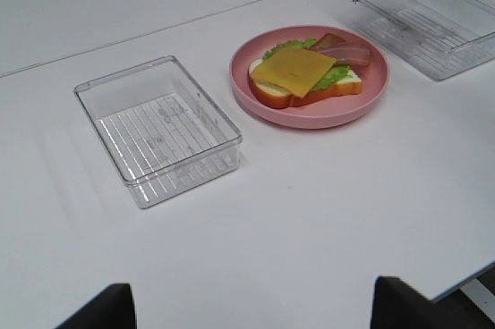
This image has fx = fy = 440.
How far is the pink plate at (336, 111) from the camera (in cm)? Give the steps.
True size ≈ 20.5 cm
Opposite edges: (231, 77), (388, 77)
Size in pixels = 388 - 231 = 157 px
Distance from the camera = focal length * true size / size in pixels = 440 * 20.5 / 157 = 57.5 cm
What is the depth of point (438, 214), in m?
0.455
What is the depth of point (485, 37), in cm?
58.5
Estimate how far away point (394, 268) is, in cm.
41.3
